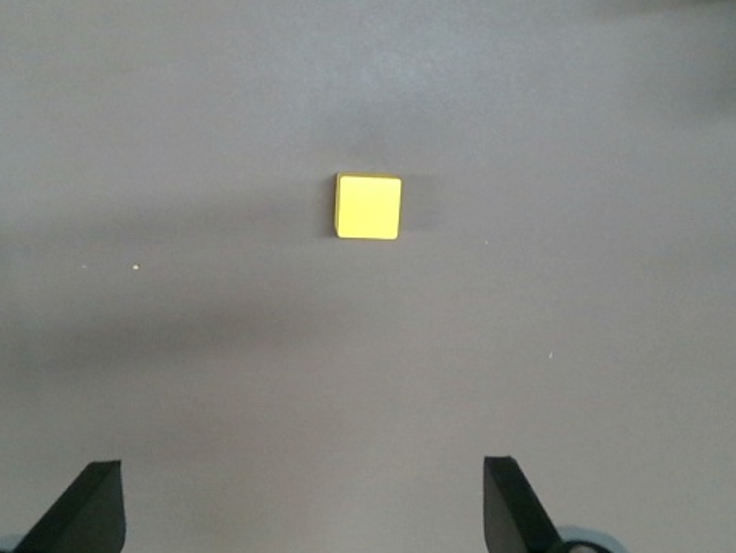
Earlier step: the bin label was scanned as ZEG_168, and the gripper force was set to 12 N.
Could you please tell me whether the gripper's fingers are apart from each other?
Yes, they are apart.
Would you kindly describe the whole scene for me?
The view shows a mostly bare grey surface with a single yellow block on it and a few tiny pale specks scattered around. Two dark gripper fingers are partly visible at the bottom edge, one on the left and one on the right. Soft shadows fall across the surface.
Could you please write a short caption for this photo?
A yellow block rests on a plain grey surface in front of an open gripper.
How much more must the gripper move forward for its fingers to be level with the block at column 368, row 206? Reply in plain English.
34.4 cm more.
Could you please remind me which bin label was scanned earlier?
ZEG_168
